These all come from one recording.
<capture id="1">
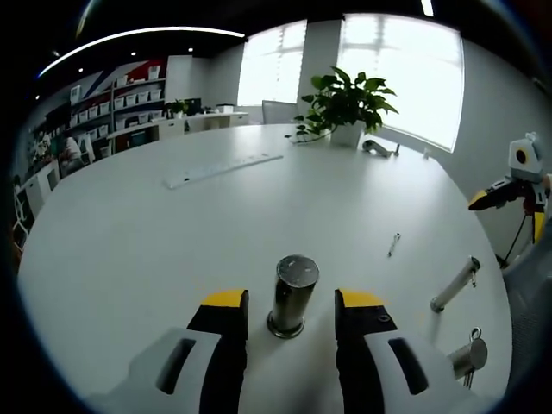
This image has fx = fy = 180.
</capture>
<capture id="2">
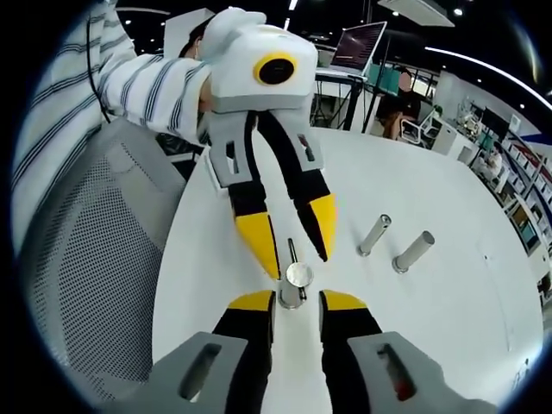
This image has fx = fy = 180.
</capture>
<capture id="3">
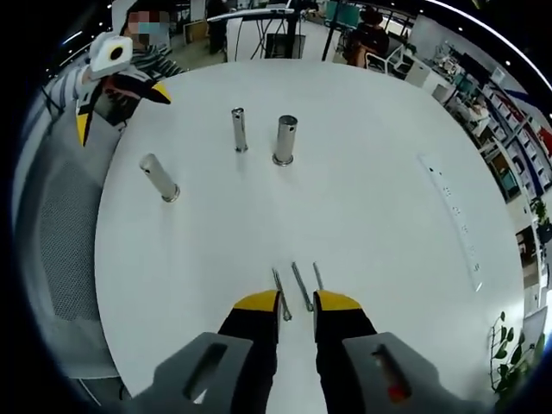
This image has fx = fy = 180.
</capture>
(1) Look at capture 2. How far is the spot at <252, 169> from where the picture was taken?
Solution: 121 mm
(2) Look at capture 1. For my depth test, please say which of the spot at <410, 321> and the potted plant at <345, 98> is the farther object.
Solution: the potted plant at <345, 98>
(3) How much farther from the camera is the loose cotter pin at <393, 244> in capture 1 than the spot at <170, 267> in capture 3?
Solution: 42 mm
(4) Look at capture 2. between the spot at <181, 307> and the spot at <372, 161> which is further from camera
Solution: the spot at <372, 161>
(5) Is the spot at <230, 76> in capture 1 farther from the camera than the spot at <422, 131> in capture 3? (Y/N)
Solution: Y
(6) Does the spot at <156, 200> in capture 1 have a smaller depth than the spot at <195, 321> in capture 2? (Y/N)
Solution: N
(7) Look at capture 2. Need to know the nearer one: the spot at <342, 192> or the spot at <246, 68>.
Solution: the spot at <246, 68>
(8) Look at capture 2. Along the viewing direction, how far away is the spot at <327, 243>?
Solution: 128 mm
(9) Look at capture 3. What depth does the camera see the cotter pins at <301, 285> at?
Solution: 165 mm
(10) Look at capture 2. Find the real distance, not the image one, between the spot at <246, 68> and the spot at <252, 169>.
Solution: 68 mm
